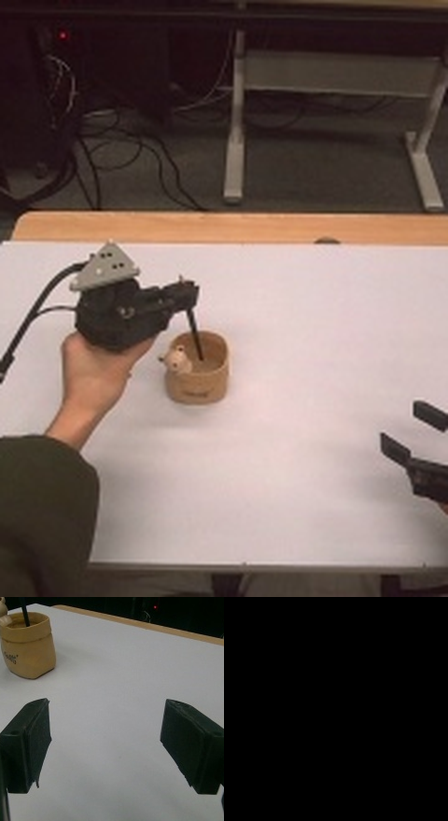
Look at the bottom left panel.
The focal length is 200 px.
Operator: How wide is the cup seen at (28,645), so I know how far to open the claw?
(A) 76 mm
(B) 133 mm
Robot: (A) 76 mm
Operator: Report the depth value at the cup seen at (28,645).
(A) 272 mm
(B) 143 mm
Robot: (A) 272 mm
